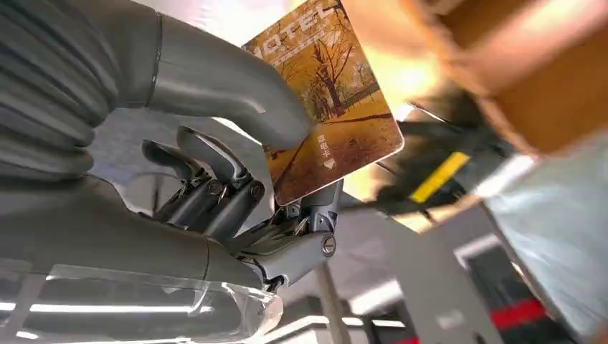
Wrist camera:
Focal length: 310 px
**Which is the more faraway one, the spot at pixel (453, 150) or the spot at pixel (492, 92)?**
the spot at pixel (453, 150)

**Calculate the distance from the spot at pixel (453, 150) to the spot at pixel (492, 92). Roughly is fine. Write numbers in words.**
three inches

